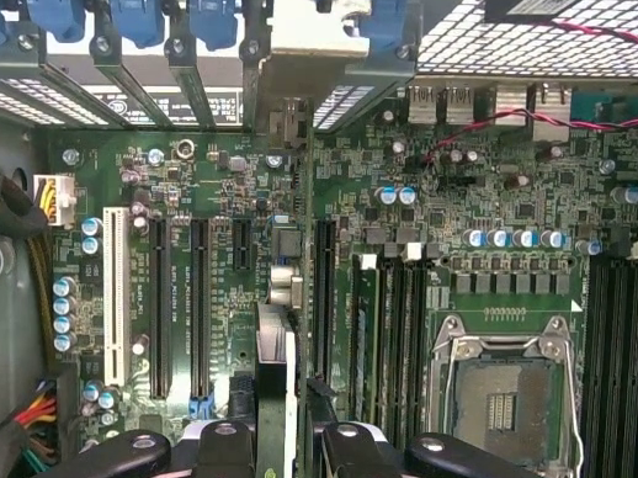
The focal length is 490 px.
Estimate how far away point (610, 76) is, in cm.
20.7
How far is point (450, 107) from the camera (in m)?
0.226
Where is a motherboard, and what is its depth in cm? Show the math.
Location: (435, 271)
Endpoints: (53, 257), (587, 301)
Size in the image = √((587 − 53)² + (301 − 257)²) = 536 px
Physical size ≈ 27.5 cm
Distance = focal length × physical size / size in the image = 490 × 27.5 / 536 = 25.1 cm
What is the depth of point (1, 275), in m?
0.207
